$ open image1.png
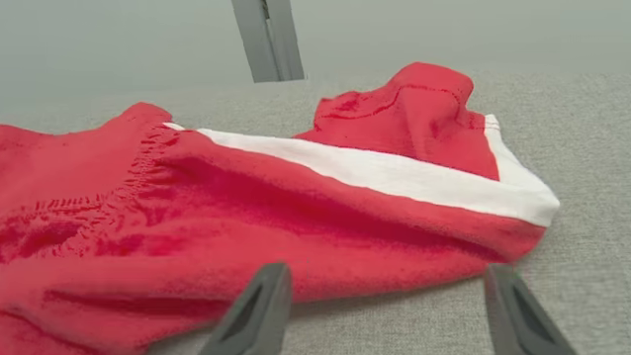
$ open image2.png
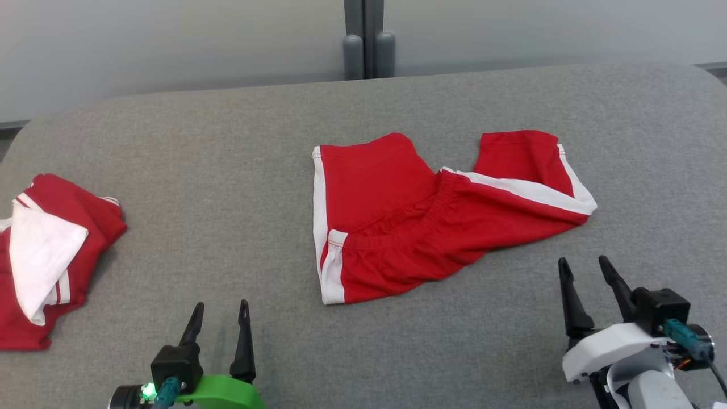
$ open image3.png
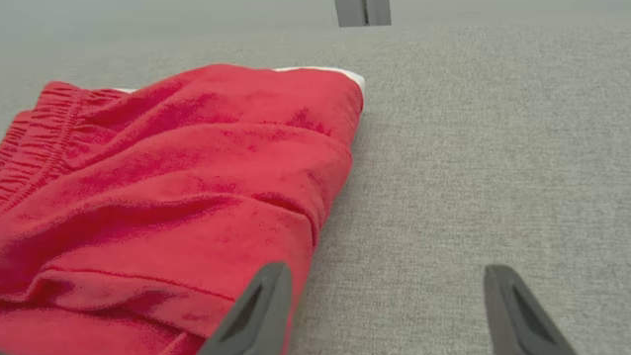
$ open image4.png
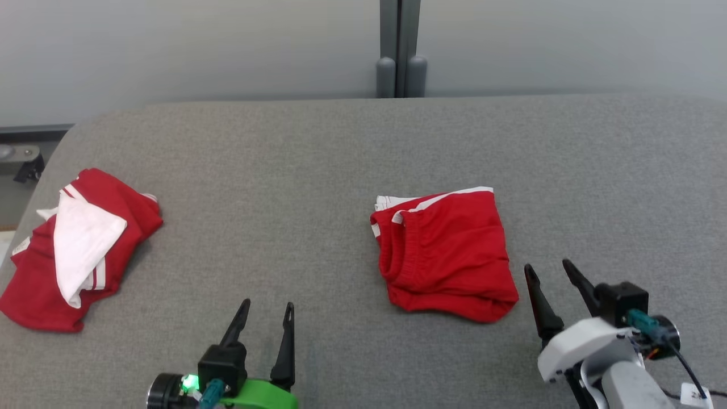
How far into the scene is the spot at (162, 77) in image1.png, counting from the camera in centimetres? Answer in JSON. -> {"value_cm": 75.9}
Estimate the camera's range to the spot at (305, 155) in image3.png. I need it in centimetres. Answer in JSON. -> {"value_cm": 19.3}
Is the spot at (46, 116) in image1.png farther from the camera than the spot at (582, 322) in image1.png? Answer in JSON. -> {"value": true}
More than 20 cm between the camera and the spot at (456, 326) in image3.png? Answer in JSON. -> {"value": false}
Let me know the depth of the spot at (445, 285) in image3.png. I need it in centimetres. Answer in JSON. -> {"value_cm": 17.2}
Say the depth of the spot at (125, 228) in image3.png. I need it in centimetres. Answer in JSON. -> {"value_cm": 17.1}
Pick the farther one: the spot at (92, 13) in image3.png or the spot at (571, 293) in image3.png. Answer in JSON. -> {"value": "spot at (92, 13) in image3.png"}
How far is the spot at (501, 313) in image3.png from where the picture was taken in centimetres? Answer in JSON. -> {"value_cm": 8.8}
